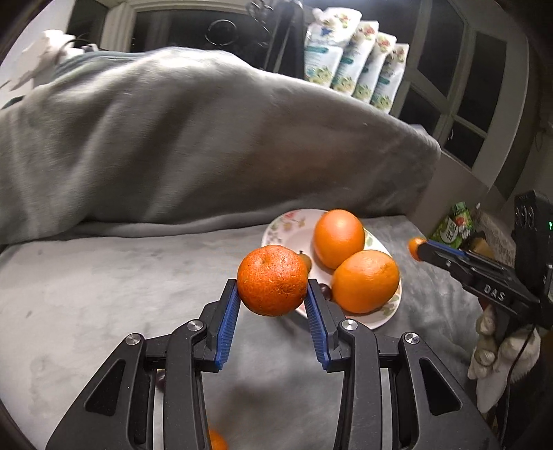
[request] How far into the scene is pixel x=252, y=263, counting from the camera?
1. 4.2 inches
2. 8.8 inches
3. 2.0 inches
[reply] 1
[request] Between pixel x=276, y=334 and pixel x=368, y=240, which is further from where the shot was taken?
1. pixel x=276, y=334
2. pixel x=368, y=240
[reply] 2
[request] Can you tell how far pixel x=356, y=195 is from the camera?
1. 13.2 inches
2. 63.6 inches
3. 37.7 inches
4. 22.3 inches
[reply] 1
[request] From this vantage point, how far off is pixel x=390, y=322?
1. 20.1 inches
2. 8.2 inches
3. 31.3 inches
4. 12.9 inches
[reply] 2
